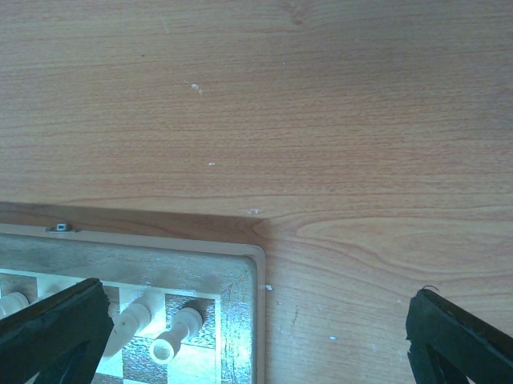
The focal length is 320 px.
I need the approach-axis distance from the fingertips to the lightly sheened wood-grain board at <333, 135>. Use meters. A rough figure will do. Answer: ~0.10 m
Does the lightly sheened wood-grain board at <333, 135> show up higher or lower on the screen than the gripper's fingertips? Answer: higher
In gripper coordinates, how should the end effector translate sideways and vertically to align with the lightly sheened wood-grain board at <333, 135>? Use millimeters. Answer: right: 40 mm / up: 25 mm
